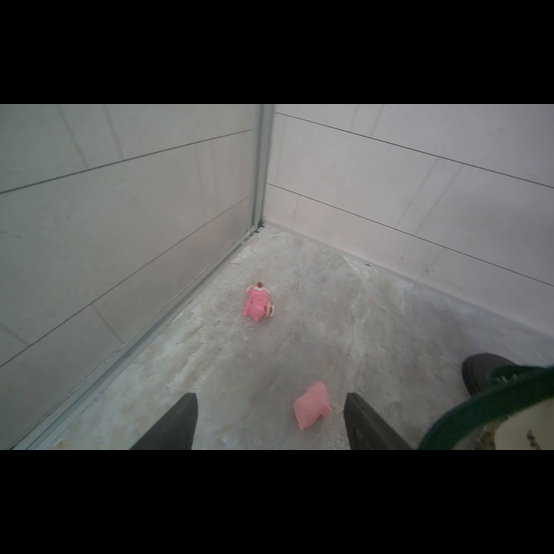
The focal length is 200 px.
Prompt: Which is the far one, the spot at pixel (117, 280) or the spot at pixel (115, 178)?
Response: Probably the spot at pixel (117, 280).

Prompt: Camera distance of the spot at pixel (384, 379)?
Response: Depth: 26.1 centimeters.

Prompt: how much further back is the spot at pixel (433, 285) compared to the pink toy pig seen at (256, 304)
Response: About 13.3 centimeters.

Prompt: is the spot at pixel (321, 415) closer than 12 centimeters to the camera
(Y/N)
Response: N.

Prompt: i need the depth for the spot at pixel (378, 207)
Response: The depth is 43.0 centimeters.

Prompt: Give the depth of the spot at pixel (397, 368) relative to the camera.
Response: Roughly 27.6 centimeters.

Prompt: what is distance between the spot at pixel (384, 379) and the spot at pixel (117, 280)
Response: I get 35.8 centimeters.

